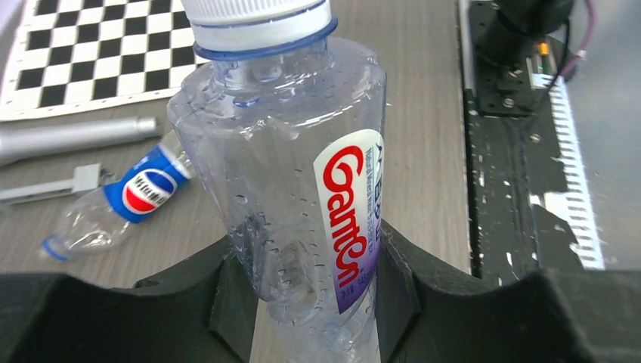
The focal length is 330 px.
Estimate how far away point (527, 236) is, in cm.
35.7
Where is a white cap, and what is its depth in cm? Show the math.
Location: (236, 26)
Opposite edges: (191, 25), (326, 25)
Apparent size = 326 − 191 = 135 px
Actual size ≈ 2.7 cm
Distance from the camera = focal length × actual size ÷ apparent size = 330 × 2.7 ÷ 135 = 6.6 cm
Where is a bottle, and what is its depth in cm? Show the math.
Location: (100, 217)
Opposite edges: (102, 186), (132, 228)
Apparent size = √((132 − 102)² + (228 − 186)²) = 52 px
Actual size ≈ 5.5 cm
Distance from the camera = focal length × actual size ÷ apparent size = 330 × 5.5 ÷ 52 = 34.9 cm
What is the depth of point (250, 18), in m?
0.061
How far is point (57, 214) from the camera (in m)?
0.389
